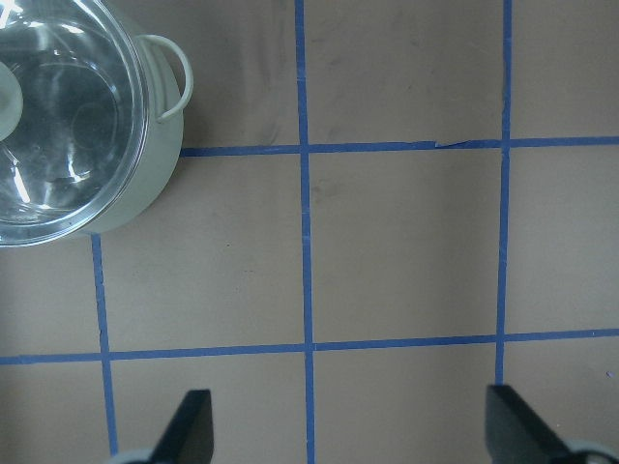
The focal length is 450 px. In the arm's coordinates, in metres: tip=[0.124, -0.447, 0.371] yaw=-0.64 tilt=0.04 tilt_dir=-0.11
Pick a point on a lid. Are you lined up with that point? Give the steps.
Lid: at (72, 82)
Going straight down, the gripper lands at: (311, 258)
Error right in the image ≈ -0.243 m
Error up in the image ≈ 0.193 m
Image right, in the arm's axes = (cos(yaw), sin(yaw)) = (cos(-0.64), sin(-0.64)) = (0.802, -0.597)
Image up, in the arm's axes = (-sin(yaw), cos(yaw)) = (0.597, 0.802)
Move = error right × image right + error up × image up = -0.243 × (0.802, -0.597) + 0.193 × (0.597, 0.802) = (-0.080, 0.300) m
Goal = tip + move = (0.124, -0.447) + (-0.080, 0.300) = (0.044, -0.147) m
Length of the move = √((-0.080)² + 0.300²) = 0.310 m
Lined up (within 0.02 m)? 0.310 ≥ 0.02, so no
